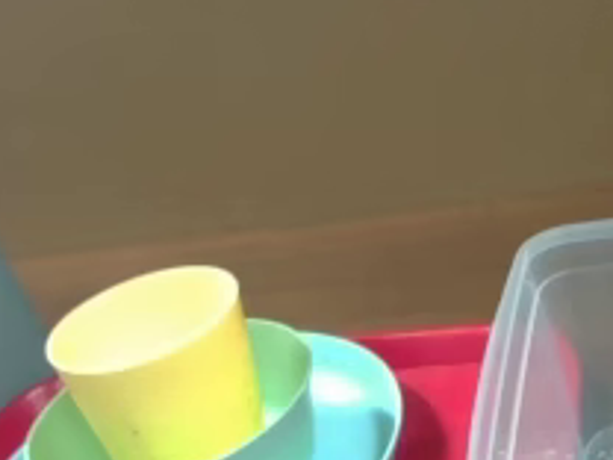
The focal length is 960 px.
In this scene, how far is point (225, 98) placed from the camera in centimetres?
65.7

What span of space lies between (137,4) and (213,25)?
5.1 cm

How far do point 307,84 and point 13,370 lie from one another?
0.810 ft

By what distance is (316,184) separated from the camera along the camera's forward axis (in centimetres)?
66.7

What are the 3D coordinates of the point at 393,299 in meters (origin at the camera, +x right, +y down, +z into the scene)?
(0.050, 0.039, 0.541)

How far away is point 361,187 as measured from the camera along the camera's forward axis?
2.158ft

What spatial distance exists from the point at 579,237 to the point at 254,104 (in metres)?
0.360

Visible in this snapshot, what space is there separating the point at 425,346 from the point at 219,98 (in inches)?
10.43

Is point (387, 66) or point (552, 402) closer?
point (552, 402)

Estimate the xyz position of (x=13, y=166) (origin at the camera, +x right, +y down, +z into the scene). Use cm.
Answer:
(-20.4, -4.5, 73.5)

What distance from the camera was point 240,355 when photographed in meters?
0.380

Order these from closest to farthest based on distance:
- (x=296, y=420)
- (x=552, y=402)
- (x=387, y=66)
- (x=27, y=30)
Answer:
(x=552, y=402)
(x=296, y=420)
(x=387, y=66)
(x=27, y=30)

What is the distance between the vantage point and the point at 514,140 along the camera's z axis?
0.607 m

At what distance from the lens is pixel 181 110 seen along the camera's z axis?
672 millimetres

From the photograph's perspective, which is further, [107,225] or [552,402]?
[107,225]

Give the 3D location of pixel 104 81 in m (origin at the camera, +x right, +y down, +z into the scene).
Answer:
(-0.131, -0.100, 0.679)

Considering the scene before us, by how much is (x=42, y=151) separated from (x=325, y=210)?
0.206 metres

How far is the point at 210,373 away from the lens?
36.8 cm

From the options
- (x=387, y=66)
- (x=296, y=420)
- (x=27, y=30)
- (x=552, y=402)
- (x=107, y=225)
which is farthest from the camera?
(x=107, y=225)

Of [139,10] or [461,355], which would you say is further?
[139,10]

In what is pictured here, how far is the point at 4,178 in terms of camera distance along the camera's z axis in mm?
742

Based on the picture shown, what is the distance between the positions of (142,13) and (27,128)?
0.131 metres

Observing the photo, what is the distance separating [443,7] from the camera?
0.582 meters
